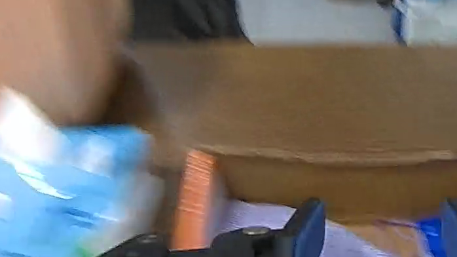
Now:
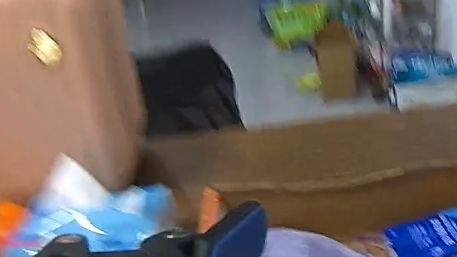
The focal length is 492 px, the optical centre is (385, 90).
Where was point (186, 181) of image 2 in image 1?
[172, 111]
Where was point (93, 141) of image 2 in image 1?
[52, 58]
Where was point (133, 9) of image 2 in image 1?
out of view
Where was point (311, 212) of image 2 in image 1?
[328, 188]
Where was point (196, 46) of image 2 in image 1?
out of view
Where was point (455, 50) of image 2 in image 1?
out of view
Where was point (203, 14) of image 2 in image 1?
out of view
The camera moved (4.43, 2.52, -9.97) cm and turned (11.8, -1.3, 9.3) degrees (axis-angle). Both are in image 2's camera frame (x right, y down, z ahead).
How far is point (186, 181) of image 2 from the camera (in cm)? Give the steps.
In image 1: (172, 111)
Lens distortion: too large to triangulate
Estimated depth ≈ 46.5 cm
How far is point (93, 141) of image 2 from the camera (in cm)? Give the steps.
In image 1: (52, 58)
Lens distortion: too large to triangulate
Estimated depth ≈ 37.2 cm
